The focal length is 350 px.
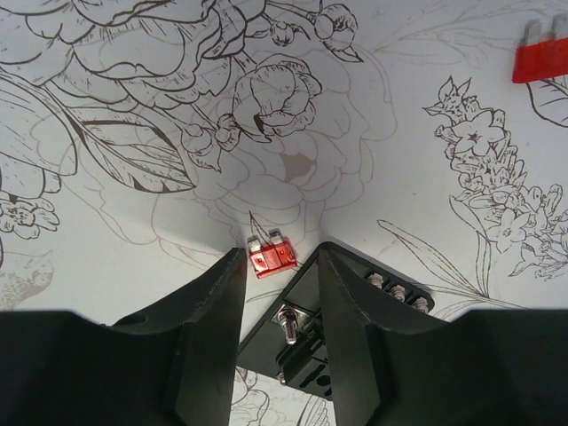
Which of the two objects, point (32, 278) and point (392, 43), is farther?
point (32, 278)

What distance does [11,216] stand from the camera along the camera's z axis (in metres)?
0.14

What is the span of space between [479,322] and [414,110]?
113 millimetres

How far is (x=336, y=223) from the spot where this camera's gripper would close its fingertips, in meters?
0.03

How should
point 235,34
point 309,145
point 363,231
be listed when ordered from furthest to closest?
point 363,231
point 309,145
point 235,34

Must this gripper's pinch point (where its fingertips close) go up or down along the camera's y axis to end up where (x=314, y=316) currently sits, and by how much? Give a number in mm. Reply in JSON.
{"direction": "down", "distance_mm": 30}

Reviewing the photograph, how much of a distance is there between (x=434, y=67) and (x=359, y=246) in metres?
0.08

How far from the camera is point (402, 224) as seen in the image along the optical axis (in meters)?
0.15

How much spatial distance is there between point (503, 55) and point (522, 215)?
7.4 cm

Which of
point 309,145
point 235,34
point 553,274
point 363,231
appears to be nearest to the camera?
point 235,34

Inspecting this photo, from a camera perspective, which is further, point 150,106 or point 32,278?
point 32,278

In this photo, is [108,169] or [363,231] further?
[363,231]

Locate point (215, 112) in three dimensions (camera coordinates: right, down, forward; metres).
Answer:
(-0.025, -0.037, 0.124)

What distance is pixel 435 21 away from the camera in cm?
11.7

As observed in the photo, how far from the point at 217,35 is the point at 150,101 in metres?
0.03

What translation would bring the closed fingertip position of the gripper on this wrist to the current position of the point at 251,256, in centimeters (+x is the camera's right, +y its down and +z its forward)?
(-0.8, 0.1, 0.4)

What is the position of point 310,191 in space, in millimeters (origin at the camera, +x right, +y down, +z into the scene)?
(11, -9, 143)

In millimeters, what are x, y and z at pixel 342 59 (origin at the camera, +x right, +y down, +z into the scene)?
(20, -54, 120)

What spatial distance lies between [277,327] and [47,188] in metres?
0.12

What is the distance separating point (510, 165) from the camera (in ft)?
0.48

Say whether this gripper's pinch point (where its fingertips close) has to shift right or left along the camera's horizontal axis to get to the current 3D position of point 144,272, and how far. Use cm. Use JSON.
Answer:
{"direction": "left", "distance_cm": 5.6}

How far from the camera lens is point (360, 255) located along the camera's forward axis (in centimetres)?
16.0

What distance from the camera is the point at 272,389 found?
7.91 inches

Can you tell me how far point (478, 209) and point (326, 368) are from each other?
102 millimetres

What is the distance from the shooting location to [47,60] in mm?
112

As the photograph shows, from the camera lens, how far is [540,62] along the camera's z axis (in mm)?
123

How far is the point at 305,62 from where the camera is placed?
11.9 centimetres
